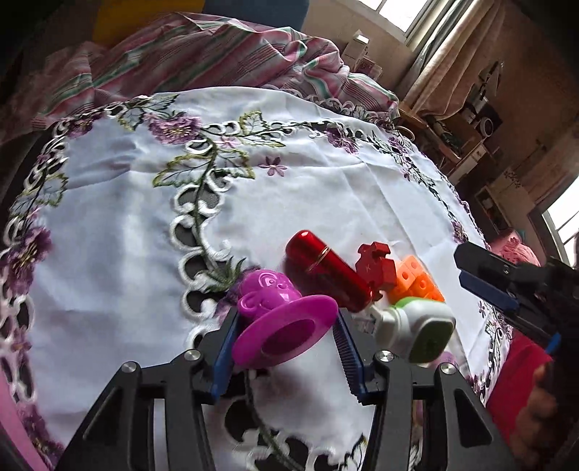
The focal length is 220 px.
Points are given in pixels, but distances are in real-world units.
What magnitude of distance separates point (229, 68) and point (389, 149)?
0.36 metres

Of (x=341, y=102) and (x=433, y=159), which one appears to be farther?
(x=433, y=159)

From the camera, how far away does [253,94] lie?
27.3 centimetres

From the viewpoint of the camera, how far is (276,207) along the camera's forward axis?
0.19 metres

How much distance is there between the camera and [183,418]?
43mm

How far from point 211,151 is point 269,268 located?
134mm

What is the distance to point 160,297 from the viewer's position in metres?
0.12

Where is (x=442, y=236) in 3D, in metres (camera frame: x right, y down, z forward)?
(0.247, -0.027, 0.292)

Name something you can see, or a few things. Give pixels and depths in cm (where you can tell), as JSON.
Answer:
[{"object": "magenta hat-shaped toy", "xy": [282, 319], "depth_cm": 8.9}, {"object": "red notched block", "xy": [376, 268], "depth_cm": 16.2}, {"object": "red metal cylinder", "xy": [326, 270], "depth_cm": 14.9}, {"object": "red sleeve", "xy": [518, 380]}]

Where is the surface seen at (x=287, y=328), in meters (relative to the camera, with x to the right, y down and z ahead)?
(0.000, 0.035, 0.101)

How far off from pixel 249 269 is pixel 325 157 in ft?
0.62

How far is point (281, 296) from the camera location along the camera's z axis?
0.10 m

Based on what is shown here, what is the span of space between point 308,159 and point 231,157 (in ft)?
0.30

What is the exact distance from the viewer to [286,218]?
0.617 feet

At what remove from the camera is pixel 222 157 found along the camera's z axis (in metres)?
0.20

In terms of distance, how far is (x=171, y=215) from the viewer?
0.487 ft

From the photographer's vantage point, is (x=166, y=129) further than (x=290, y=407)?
Yes

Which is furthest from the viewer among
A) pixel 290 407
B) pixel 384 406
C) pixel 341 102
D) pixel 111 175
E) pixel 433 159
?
pixel 433 159
